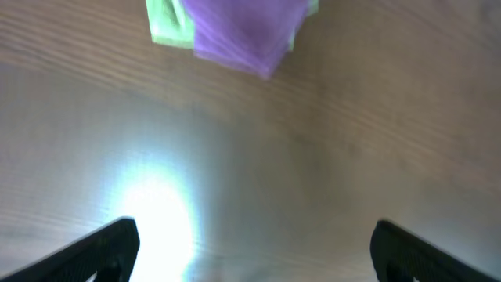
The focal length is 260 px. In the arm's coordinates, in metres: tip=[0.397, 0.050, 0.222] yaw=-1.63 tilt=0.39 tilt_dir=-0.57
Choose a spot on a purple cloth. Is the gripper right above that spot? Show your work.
Purple cloth: pixel (246, 28)
Where the gripper would land: (215, 146)
Error right in the image ≈ 0.026 m
Error up in the image ≈ 0.125 m
Image right, in the arm's axes = (cos(yaw), sin(yaw)) = (cos(-1.63), sin(-1.63)) = (-0.059, -0.998)
Image up, in the arm's axes = (-sin(yaw), cos(yaw)) = (0.998, -0.059)
Move = error right × image right + error up × image up = 0.026 × (-0.059, -0.998) + 0.125 × (0.998, -0.059) = (0.123, -0.033) m
Goal = tip + move = (0.397, 0.050) + (0.123, -0.033) = (0.520, 0.017) m
Distance to move = √(0.123² + (-0.033)²) = 0.127 m
Lined up (within 0.02 m)? 0.127 ≥ 0.02, so no
